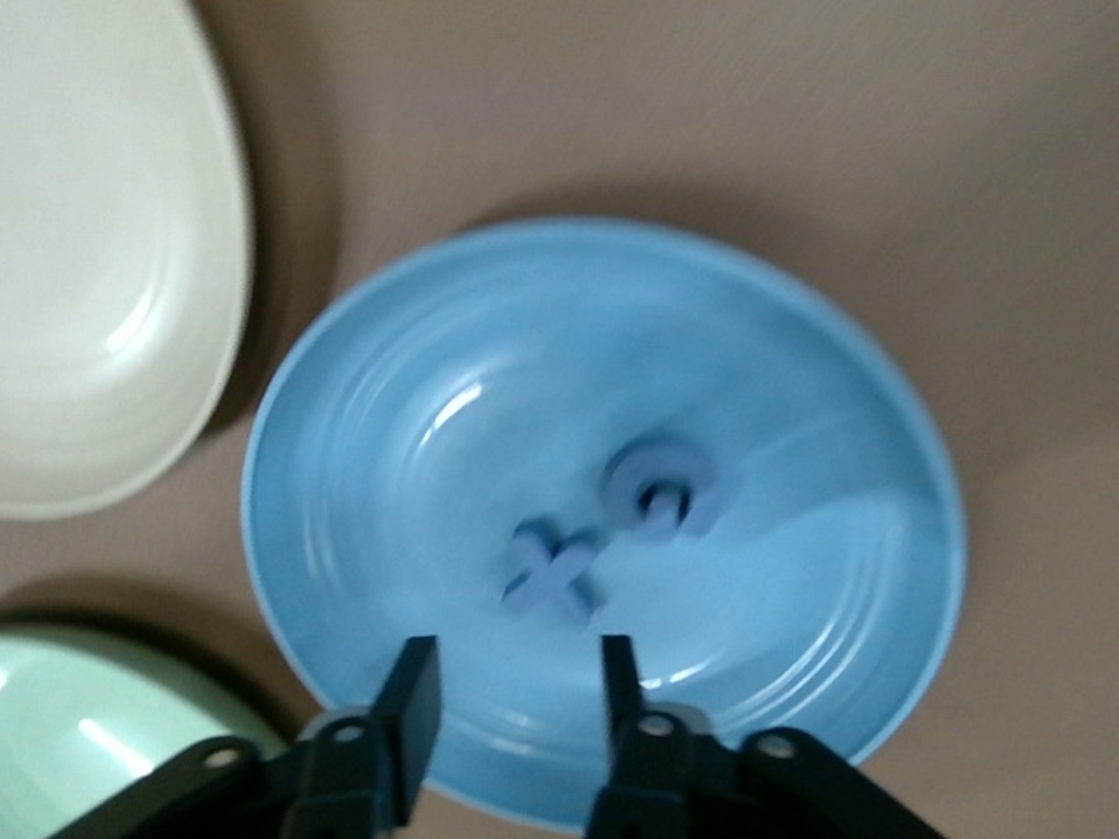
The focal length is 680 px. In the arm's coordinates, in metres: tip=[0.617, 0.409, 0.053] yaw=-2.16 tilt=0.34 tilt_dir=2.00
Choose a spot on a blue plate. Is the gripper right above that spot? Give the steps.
Blue plate: at (457, 406)
Going straight down, the gripper lands at: (550, 572)
Gap right in the picture ~ -0.027 m
Gap up in the picture ~ 0.049 m
Picture right, in the arm's axes = (cos(yaw), sin(yaw)) = (cos(-2.16), sin(-2.16)) = (-0.556, -0.831)
Picture up, in the arm's axes = (-sin(yaw), cos(yaw)) = (0.831, -0.556)
Move = gap right * picture right + gap up * picture up = -0.027 * (-0.556, -0.831) + 0.049 * (0.831, -0.556) = (0.056, -0.005) m
New position = tip + move = (0.617, 0.409) + (0.056, -0.005) = (0.673, 0.404) m
Length of the move = sqrt(0.056**2 + (-0.005)**2) = 0.056 m
Lined up (within 0.02 m)? 0.056 >= 0.02, so no
